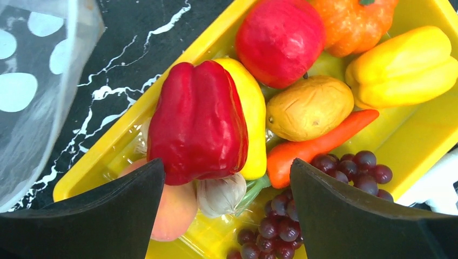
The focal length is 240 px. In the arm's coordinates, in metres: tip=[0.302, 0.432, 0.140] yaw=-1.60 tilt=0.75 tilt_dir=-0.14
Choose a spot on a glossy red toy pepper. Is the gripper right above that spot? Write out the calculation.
Glossy red toy pepper: at (197, 133)
Going straight down, the gripper lands at: (217, 159)
Offset right in the image: about -0.011 m
Offset up in the image: about 0.016 m
Image right, in the arm's axes = (cos(yaw), sin(yaw)) = (cos(-1.60), sin(-1.60)) = (-0.029, -1.000)
Image up, in the arm's axes = (-sin(yaw), cos(yaw)) = (1.000, -0.029)
Move = offset right * image right + offset up * image up = -0.011 * (-0.029, -1.000) + 0.016 * (1.000, -0.029) = (0.016, 0.011) m
Goal = tip + move = (0.302, 0.432) + (0.016, 0.011) = (0.318, 0.443) m
Distance to move = sqrt(0.016^2 + 0.011^2) = 0.019 m
Lined up (within 0.02 m)? 0.019 < 0.02, so yes
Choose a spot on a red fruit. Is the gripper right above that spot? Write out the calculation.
Red fruit: at (280, 38)
Going straight down, the gripper lands at: (217, 159)
Offset right in the image: about 0.054 m
Offset up in the image: about 0.087 m
Image right, in the arm's axes = (cos(yaw), sin(yaw)) = (cos(-1.60), sin(-1.60)) = (-0.029, -1.000)
Image up, in the arm's axes = (-sin(yaw), cos(yaw)) = (1.000, -0.029)
Move = offset right * image right + offset up * image up = 0.054 * (-0.029, -1.000) + 0.087 * (1.000, -0.029) = (0.085, -0.057) m
Goal = tip + move = (0.302, 0.432) + (0.085, -0.057) = (0.387, 0.375) m
Distance to move = sqrt(0.085^2 + (-0.057)^2) = 0.102 m
Lined up (within 0.02 m)? 0.102 >= 0.02, so no
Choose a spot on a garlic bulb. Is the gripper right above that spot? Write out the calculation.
Garlic bulb: at (221, 191)
Going straight down, the gripper lands at: (217, 159)
Offset right in the image: about 0.006 m
Offset up in the image: about -0.040 m
Image right, in the arm's axes = (cos(yaw), sin(yaw)) = (cos(-1.60), sin(-1.60)) = (-0.029, -1.000)
Image up, in the arm's axes = (-sin(yaw), cos(yaw)) = (1.000, -0.029)
Move = offset right * image right + offset up * image up = 0.006 * (-0.029, -1.000) + (-0.040) * (1.000, -0.029) = (-0.040, -0.005) m
Goal = tip + move = (0.302, 0.432) + (-0.040, -0.005) = (0.262, 0.427) m
Distance to move = sqrt((-0.040)^2 + (-0.005)^2) = 0.040 m
Lined up (within 0.02 m)? 0.040 >= 0.02, so no
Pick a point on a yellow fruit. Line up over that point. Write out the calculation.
Yellow fruit: at (309, 109)
Going straight down, the gripper lands at: (217, 159)
Offset right in the image: about 0.086 m
Offset up in the image: about 0.030 m
Image right, in the arm's axes = (cos(yaw), sin(yaw)) = (cos(-1.60), sin(-1.60)) = (-0.029, -1.000)
Image up, in the arm's axes = (-sin(yaw), cos(yaw)) = (1.000, -0.029)
Move = offset right * image right + offset up * image up = 0.086 * (-0.029, -1.000) + 0.030 * (1.000, -0.029) = (0.028, -0.087) m
Goal = tip + move = (0.302, 0.432) + (0.028, -0.087) = (0.330, 0.345) m
Distance to move = sqrt(0.028^2 + (-0.087)^2) = 0.091 m
Lined up before the move (within 0.02 m)? 0.091 >= 0.02, so no
